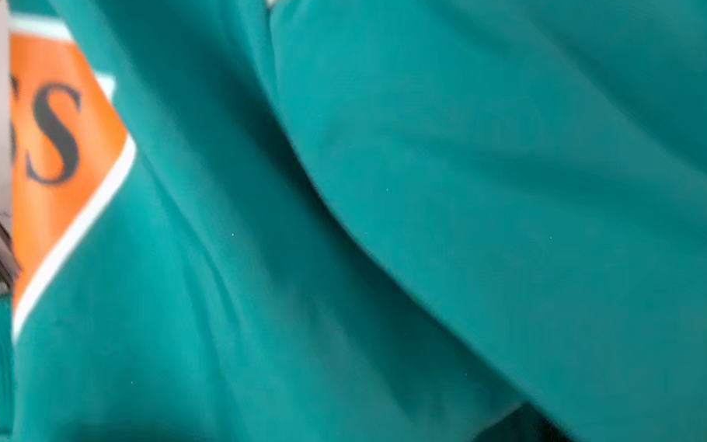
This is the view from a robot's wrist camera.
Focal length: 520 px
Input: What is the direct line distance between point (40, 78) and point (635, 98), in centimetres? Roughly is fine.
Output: 10 centimetres
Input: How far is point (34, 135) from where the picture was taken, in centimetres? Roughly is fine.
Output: 9 centimetres
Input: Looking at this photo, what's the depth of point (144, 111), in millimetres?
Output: 75 millimetres
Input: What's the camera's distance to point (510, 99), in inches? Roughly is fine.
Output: 3 inches
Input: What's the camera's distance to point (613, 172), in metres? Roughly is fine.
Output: 0.08 metres
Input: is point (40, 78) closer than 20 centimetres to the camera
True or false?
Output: True
